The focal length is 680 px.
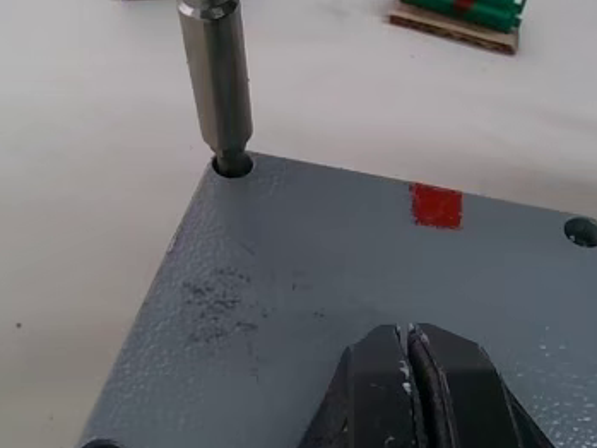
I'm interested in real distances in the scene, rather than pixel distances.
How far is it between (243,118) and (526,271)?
0.188 ft

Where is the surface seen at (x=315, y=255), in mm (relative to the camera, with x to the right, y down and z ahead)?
(3, 5, 116)

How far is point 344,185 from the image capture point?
0.127m

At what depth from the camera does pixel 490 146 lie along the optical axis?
0.224 meters

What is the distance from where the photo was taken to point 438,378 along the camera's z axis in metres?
0.080

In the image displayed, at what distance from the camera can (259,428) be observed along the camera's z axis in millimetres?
94

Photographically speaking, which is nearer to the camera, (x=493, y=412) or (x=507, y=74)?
(x=493, y=412)

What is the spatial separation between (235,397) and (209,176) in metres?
0.045

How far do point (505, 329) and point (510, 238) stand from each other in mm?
20

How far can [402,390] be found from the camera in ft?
0.263

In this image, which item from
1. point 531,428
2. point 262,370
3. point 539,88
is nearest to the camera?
point 531,428

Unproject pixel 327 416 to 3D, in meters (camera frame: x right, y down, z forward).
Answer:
(0.004, 0.024, 0.082)

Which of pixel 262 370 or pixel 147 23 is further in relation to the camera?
pixel 147 23

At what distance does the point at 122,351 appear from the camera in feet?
0.334

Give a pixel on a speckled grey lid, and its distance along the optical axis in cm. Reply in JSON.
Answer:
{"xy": [358, 329], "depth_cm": 10.6}

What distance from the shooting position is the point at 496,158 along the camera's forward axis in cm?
22.0

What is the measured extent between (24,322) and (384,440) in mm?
125

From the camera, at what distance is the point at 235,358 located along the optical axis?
0.333 ft
